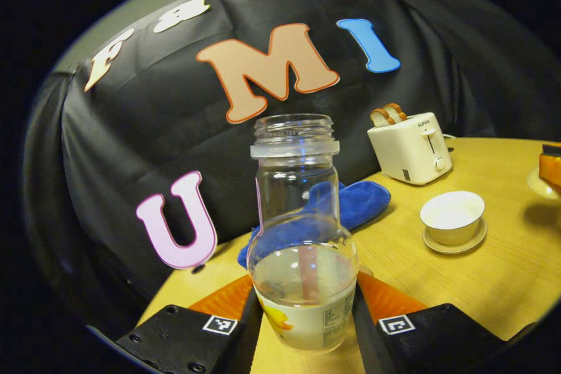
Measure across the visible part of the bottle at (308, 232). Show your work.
Actual size: about 4.8 cm
Edge pixels: (254, 237), (346, 230)
Size in pixels = sqrt((346 - 254)^2 + (237 - 230)^2) = 92 px
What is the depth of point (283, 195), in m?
0.09
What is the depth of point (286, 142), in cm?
8.2
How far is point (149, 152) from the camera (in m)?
0.45
